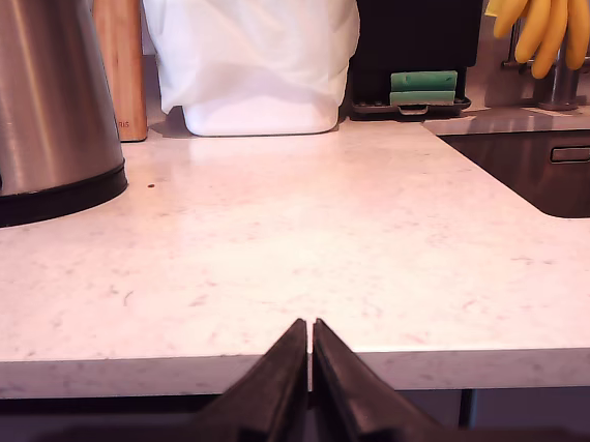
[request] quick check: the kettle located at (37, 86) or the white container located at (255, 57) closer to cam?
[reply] The kettle, it seems.
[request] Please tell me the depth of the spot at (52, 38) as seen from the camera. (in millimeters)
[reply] 314mm.
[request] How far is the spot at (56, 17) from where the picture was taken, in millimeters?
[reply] Maybe 314mm.
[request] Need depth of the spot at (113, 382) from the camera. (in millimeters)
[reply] It's about 182mm away.
